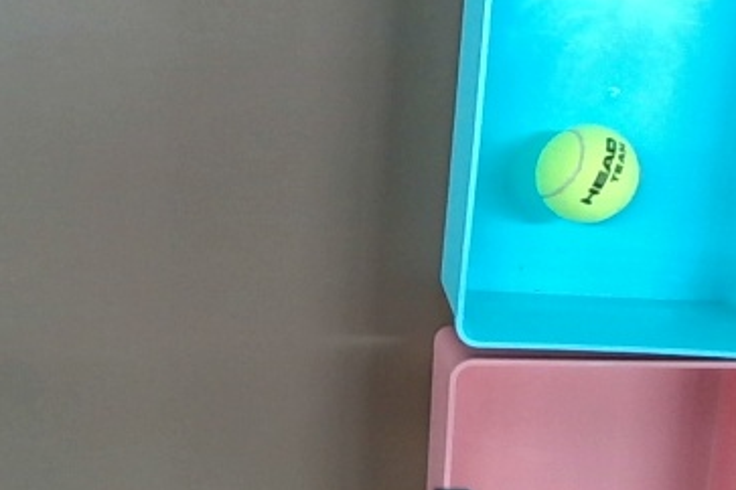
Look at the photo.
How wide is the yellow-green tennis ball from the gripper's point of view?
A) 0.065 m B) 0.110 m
A
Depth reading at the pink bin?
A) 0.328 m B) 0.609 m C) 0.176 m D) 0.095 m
B
